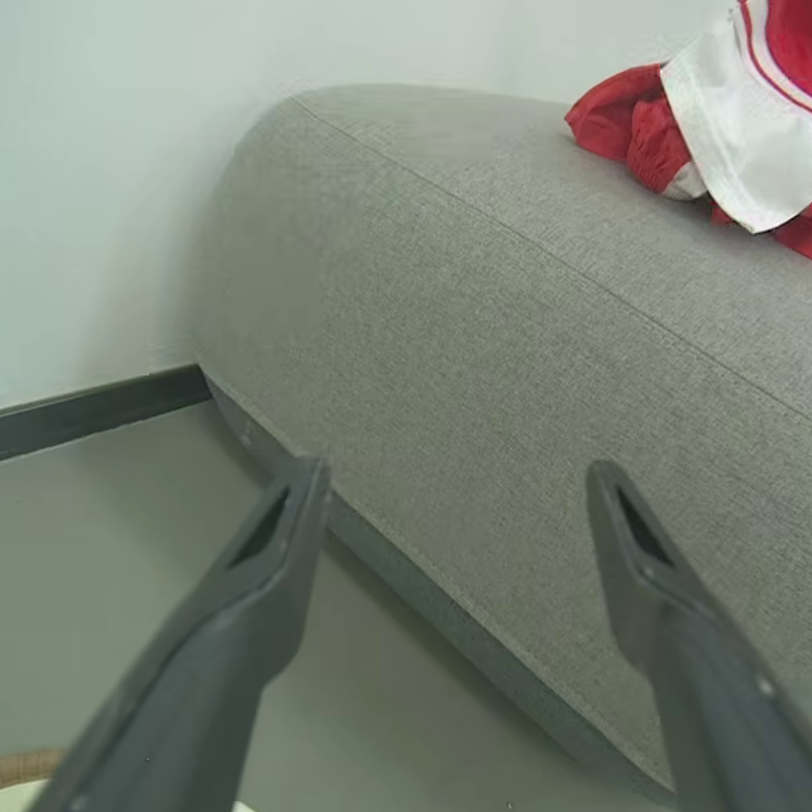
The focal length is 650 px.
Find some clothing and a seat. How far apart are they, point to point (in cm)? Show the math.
Clothing: at (792, 83), depth ≈ 34.1 cm
Seat: at (660, 350), depth ≈ 32.1 cm
Difference across the image ≈ 17.0 cm
Depth difference = 34.1 - 32.1 = 2.0 cm
Total distance = sqrt(difference across the image^2 + depth difference^2) = sqrt(17.0^2 + 2.0^2) = 17.1 cm
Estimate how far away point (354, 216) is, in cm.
39.0
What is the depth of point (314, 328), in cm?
42.1
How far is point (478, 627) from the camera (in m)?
0.417
